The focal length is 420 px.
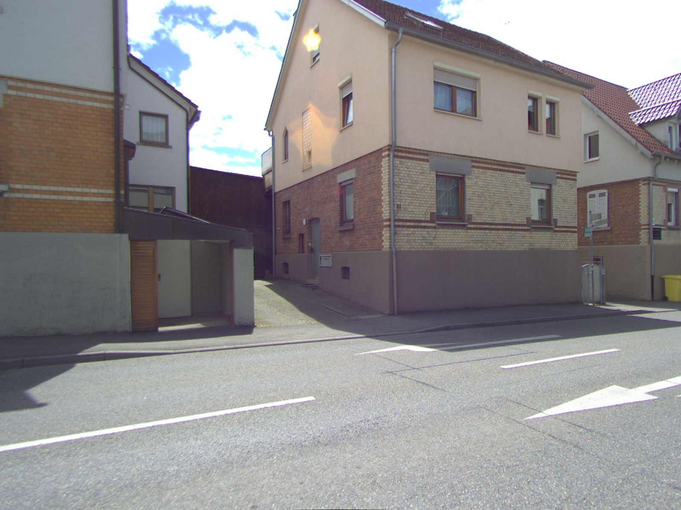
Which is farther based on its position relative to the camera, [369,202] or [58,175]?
[369,202]

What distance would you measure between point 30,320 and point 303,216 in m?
9.95

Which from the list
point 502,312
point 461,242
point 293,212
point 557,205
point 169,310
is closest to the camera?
point 169,310

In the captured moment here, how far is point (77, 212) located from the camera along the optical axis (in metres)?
7.96

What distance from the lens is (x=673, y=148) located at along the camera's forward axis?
19.0m

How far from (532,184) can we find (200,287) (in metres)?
11.7

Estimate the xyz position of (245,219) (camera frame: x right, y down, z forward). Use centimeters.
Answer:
(-461, -167, 2038)

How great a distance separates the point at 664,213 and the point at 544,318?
13.3m

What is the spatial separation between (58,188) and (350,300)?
773 cm

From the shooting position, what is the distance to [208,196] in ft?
64.1

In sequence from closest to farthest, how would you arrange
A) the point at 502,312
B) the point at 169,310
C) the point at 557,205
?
the point at 169,310
the point at 502,312
the point at 557,205

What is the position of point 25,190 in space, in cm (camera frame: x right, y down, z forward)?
(-569, -112, 762)

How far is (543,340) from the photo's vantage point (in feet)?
25.8

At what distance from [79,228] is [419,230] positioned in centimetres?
823

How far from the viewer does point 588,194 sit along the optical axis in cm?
1998

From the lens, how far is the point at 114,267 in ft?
26.9

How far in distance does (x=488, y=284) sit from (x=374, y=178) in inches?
197

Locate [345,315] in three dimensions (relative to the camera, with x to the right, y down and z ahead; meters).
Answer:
(0.14, 1.49, 10.74)

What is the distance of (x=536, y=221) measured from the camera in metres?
14.5

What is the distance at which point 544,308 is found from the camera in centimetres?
1242

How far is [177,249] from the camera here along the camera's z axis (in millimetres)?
10821

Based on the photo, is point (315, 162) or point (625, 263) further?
point (625, 263)

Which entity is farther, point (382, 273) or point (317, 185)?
point (317, 185)
